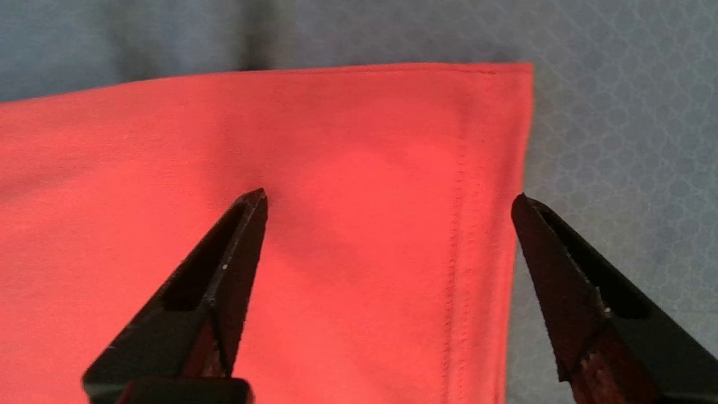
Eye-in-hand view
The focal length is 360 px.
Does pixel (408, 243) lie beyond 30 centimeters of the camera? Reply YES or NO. NO
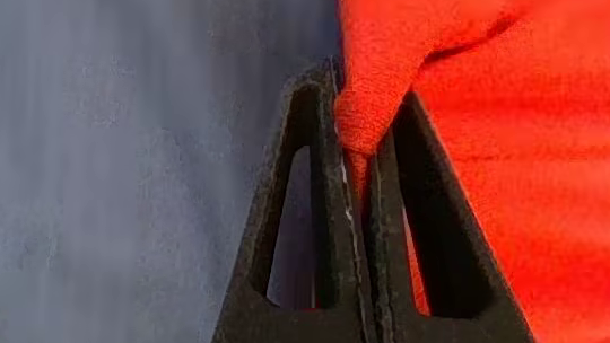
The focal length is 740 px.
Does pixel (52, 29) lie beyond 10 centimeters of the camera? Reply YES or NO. YES
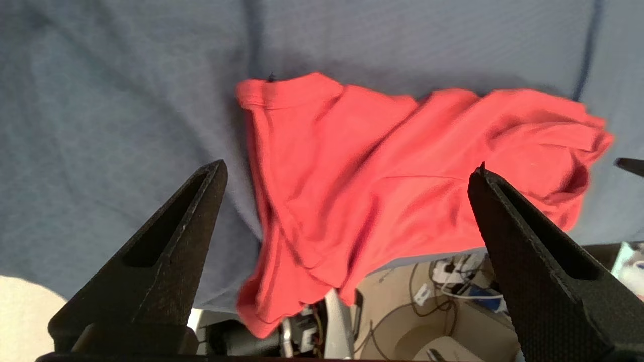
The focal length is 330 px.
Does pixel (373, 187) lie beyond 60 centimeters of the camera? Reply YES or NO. NO
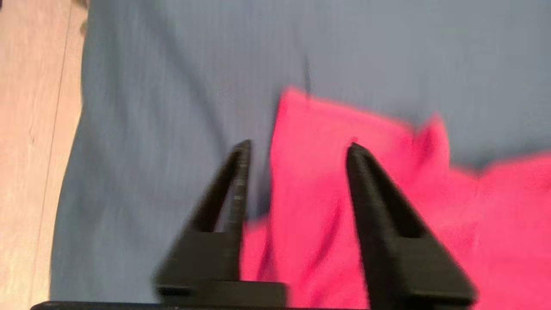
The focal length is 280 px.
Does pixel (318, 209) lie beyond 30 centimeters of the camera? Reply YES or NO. NO
